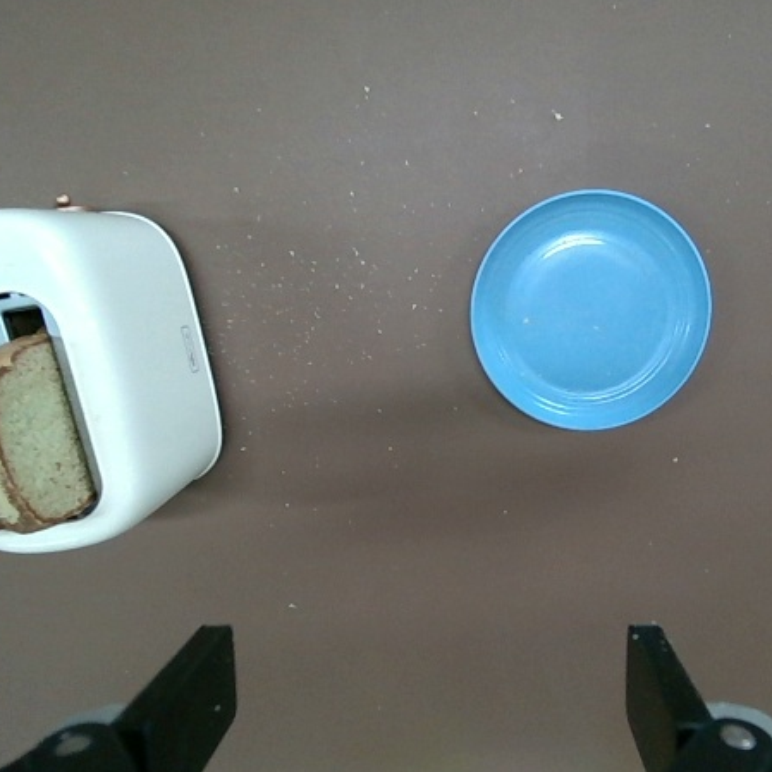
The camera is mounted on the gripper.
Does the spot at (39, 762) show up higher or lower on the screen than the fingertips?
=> In the image, the spot at (39, 762) appears lower than the fingertips.
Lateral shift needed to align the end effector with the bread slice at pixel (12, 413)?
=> Roughly 24.6 cm left.
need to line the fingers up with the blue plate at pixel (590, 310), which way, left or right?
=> I'm going with right.
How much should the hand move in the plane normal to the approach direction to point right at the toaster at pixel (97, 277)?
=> The sideways and vertical offset from the gripper's axis to the toaster at pixel (97, 277) is 23.1 cm left and 10.9 cm up.
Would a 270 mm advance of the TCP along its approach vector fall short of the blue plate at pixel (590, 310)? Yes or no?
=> Yes
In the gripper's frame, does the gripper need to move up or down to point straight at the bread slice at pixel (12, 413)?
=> In the tool frame, pointing straight at the bread slice at pixel (12, 413) requires the gripper to move up.
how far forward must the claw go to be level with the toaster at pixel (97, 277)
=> Still 26.7 cm.
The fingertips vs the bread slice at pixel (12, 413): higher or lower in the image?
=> The fingertips are lower in the image.
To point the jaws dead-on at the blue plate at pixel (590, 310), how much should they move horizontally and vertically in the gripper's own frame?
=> Aligning the claw with the blue plate at pixel (590, 310) in the end effector's frame takes 10.7 cm right and 9.2 cm up.
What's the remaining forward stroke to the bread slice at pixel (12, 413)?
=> Around 20.5 cm to go.
